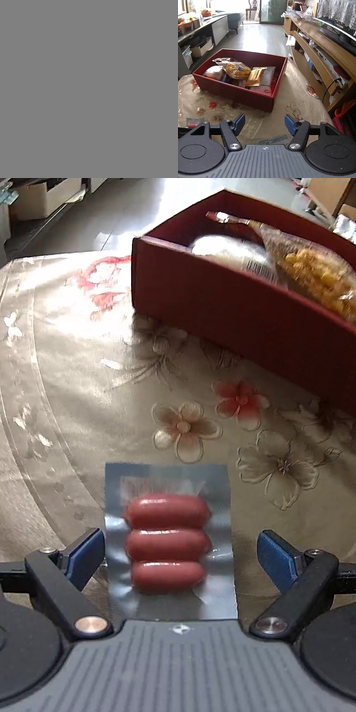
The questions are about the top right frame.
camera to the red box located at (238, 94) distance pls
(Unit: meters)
The depth is 0.251 meters.
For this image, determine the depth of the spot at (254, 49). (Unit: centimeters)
Roughly 111.2 centimeters.
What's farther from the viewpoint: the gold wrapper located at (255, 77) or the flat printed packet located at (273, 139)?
The gold wrapper is further.
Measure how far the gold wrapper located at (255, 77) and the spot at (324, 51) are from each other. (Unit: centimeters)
~42.2 centimeters
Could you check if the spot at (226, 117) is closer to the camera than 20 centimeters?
no
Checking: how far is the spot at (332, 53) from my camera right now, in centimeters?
Approximately 32.2 centimeters.
